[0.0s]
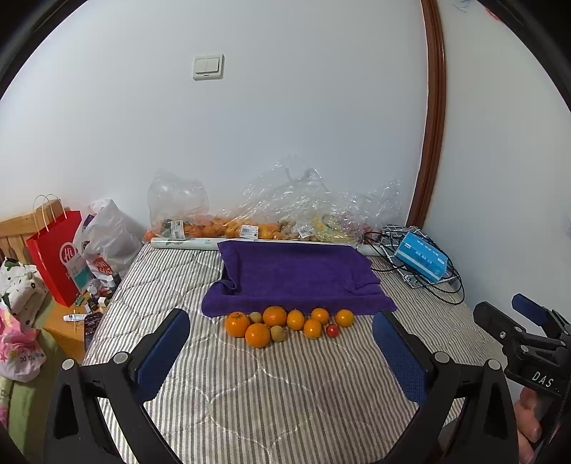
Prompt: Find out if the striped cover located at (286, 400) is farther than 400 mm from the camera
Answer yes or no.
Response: No

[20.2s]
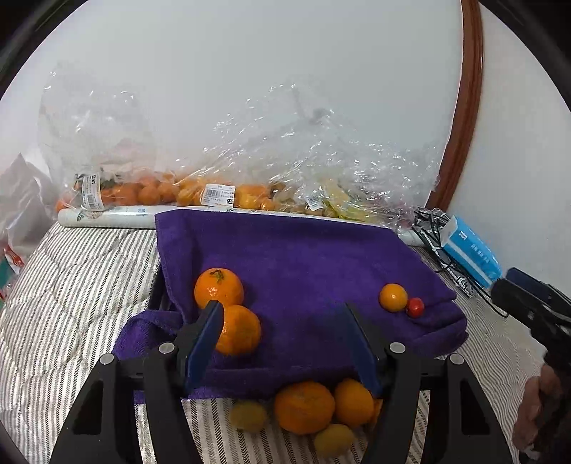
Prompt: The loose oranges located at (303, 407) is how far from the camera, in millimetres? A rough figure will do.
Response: About 113 mm from the camera.

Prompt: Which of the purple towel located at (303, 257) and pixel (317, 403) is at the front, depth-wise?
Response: That would be pixel (317, 403).

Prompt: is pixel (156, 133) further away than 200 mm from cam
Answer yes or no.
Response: Yes

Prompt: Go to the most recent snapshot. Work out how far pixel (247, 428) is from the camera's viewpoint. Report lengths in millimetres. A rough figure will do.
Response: Estimated at 106 mm.

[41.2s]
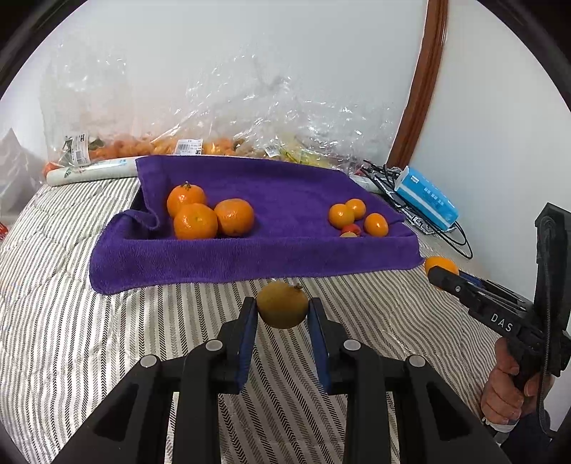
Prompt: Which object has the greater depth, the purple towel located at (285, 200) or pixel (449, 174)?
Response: Farther: pixel (449, 174)

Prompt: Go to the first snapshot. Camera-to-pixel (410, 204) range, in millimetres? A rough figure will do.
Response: About 772 mm.

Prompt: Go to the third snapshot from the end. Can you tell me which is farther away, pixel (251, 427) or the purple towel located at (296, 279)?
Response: I think the purple towel located at (296, 279).

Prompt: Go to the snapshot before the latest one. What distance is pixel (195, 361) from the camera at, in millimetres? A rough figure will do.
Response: It's about 72 mm away.

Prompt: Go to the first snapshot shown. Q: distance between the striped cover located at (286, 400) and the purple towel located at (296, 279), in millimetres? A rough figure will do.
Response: roughly 280 mm

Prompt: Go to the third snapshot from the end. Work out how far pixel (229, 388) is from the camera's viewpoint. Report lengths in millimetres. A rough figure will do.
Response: It's about 264 mm away.

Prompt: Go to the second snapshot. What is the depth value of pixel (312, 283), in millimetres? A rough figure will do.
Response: Its depth is about 249 mm.

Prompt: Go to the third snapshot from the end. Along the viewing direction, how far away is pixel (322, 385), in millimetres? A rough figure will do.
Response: Around 281 mm.

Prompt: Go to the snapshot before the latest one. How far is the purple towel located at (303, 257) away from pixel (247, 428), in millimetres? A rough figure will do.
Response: It comes to 213 mm.

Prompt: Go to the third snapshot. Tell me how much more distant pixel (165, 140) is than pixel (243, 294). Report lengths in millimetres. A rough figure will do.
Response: Depth difference is 167 mm.

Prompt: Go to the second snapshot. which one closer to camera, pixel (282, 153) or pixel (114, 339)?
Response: Looks like pixel (114, 339).

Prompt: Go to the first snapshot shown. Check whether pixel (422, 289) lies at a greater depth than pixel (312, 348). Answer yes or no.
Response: Yes

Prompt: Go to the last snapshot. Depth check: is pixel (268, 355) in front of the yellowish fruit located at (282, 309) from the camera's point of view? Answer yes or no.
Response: No

